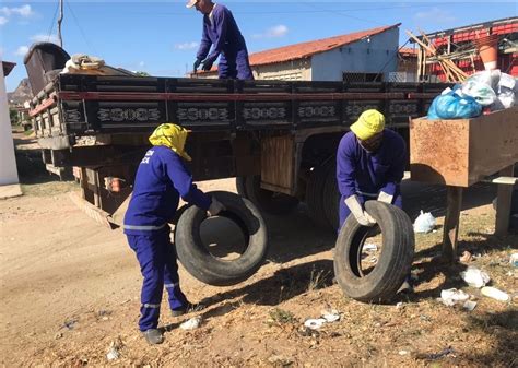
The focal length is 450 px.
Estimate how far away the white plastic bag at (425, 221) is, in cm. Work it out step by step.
Edges: (421, 209), (421, 233)
Actual span ≈ 30.0 cm
Span in pixels = 233 − 209 = 24 px
Distance = focal length × actual span ÷ span in pixels = 450 × 30.0 ÷ 24 = 562.5 cm
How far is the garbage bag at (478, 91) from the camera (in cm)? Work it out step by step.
Edges: (464, 82), (494, 101)
Actual span ≈ 35.7 cm
Span in pixels = √((494 − 464)² + (101 − 82)²) = 36 px
Distance = focal length × actual span ÷ span in pixels = 450 × 35.7 ÷ 36 = 446.3 cm
